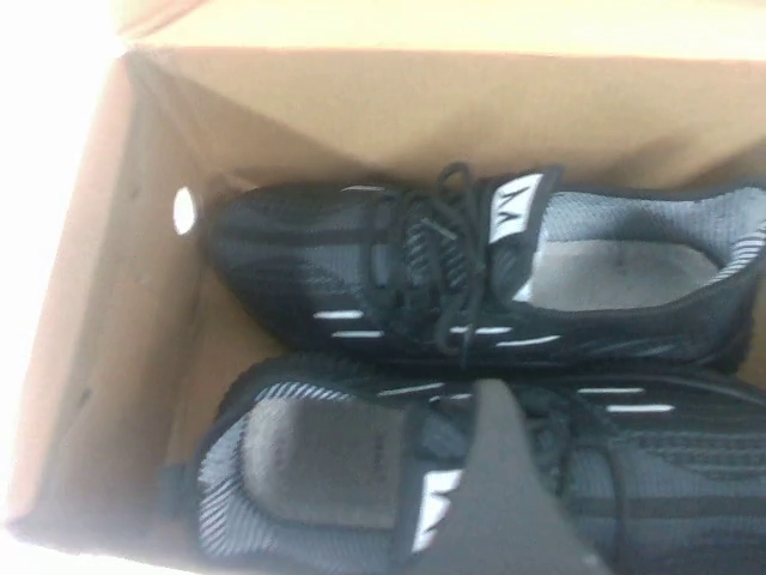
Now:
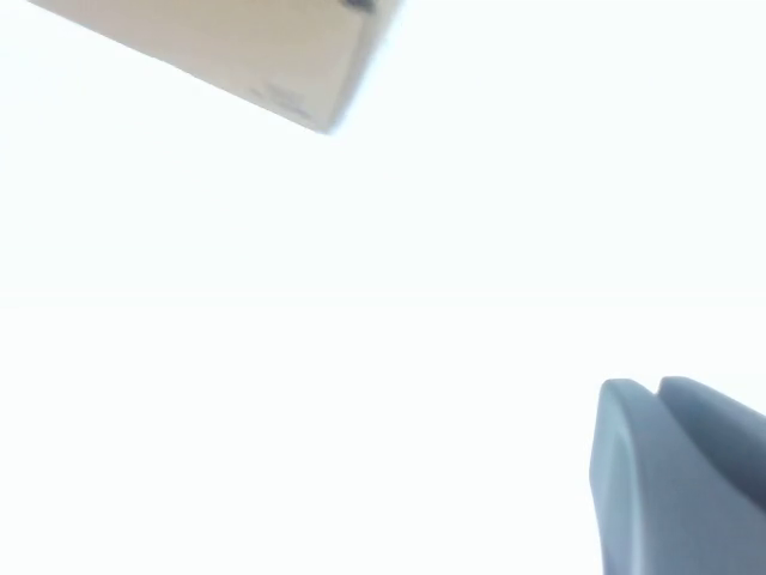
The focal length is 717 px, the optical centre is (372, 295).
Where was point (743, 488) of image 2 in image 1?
on the gripper
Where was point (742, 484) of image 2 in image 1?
on the gripper
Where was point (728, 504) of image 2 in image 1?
on the gripper
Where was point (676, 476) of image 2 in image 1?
on the gripper
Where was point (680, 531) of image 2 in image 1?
on the gripper
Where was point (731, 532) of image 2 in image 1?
on the gripper
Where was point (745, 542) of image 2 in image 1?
on the gripper
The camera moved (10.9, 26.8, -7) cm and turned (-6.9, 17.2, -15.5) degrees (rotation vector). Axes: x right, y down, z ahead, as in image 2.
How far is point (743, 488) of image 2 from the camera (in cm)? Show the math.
In image 1: it moves with the camera, so can't triangulate
Estimated depth ~ 7.9 cm
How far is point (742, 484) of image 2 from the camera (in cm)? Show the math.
In image 1: it moves with the camera, so can't triangulate
Estimated depth ~ 8.1 cm
